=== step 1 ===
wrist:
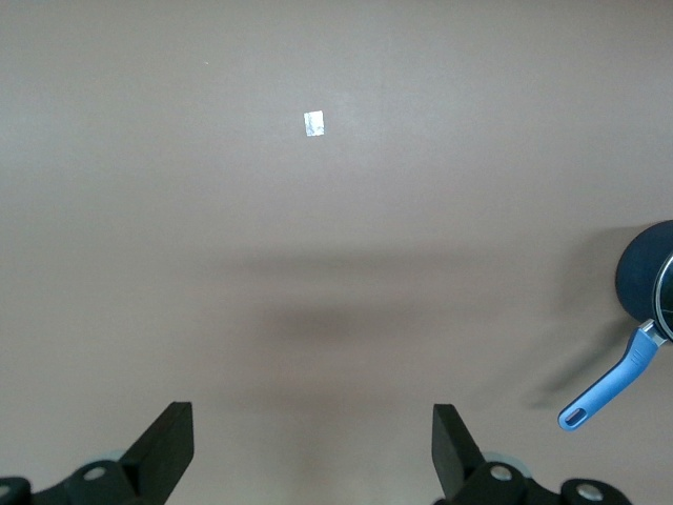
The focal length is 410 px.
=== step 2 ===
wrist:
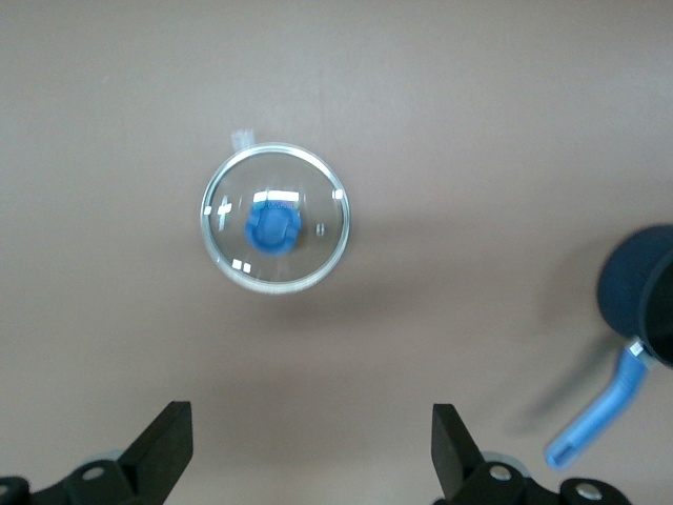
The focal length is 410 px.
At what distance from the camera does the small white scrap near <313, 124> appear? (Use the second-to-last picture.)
Close to 0.541 metres.
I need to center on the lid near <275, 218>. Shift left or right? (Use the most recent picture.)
It's left for the lid near <275, 218>.
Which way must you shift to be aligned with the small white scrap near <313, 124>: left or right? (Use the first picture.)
Left!
